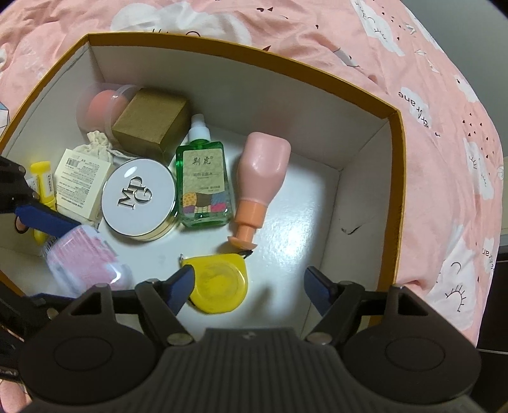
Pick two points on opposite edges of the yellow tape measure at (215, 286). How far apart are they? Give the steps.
Actual span ≈ 4.8 cm
Opposite edges: (212, 255), (219, 313)
Span in the image = √((219 - 212)² + (313 - 255)²) = 58 px
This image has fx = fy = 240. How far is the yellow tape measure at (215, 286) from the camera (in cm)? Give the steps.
Distance = focal length × actual span / span in the image = 240 × 4.8 / 58 = 19.9 cm
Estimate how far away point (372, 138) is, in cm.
18.3
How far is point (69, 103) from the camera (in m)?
0.17
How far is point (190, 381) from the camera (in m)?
0.04
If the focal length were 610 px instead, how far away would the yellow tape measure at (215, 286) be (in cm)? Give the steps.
Distance = focal length × actual span / span in the image = 610 × 4.8 / 58 = 50.5 cm
